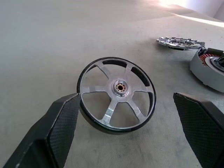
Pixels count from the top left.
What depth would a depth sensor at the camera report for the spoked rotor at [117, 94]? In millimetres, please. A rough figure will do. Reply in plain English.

120 mm or so.

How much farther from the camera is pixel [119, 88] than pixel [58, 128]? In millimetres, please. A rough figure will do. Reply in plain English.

Pixel [119, 88] is farther by 62 mm.

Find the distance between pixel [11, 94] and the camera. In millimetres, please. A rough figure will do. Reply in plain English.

It's roughly 136 mm from the lens.

